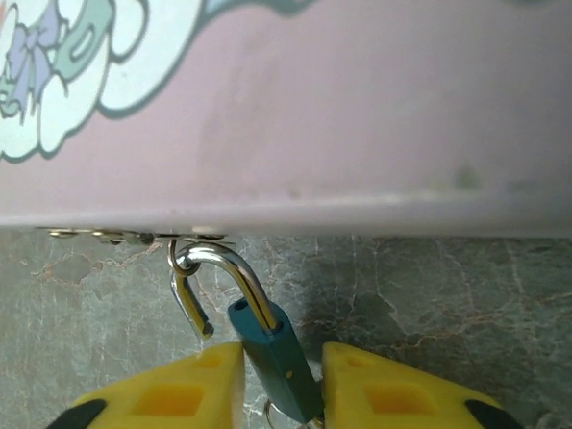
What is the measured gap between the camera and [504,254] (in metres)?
0.08

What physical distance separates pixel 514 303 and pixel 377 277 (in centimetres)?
3.1

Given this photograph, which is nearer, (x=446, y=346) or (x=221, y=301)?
(x=446, y=346)

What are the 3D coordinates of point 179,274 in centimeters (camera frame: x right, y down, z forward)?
(-2.4, 1.3, 8.2)

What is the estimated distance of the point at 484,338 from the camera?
3.19 inches

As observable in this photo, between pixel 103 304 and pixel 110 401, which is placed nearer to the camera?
pixel 110 401

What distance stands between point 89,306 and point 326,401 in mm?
148

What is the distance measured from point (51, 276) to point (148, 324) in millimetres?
107

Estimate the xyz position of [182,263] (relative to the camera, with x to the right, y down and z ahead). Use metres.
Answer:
(-0.022, 0.010, 0.080)

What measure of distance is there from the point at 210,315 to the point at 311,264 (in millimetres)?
48

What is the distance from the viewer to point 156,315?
0.508 ft

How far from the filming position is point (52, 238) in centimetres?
22.8

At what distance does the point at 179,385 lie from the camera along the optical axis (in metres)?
0.07

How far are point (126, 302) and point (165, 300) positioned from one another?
0.03m

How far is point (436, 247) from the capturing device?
0.292 feet

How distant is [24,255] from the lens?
0.842 feet

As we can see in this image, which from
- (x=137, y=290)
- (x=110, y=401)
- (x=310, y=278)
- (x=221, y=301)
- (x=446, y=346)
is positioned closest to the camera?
(x=110, y=401)

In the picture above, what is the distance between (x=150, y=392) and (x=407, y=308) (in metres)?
0.06

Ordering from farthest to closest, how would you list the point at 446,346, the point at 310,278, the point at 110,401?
the point at 310,278 > the point at 446,346 > the point at 110,401

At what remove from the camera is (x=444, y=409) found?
62mm

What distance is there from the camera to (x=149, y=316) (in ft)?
0.52

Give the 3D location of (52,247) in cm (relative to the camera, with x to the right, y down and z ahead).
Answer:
(-14.3, 2.0, 22.7)

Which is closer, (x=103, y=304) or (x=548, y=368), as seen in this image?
(x=548, y=368)
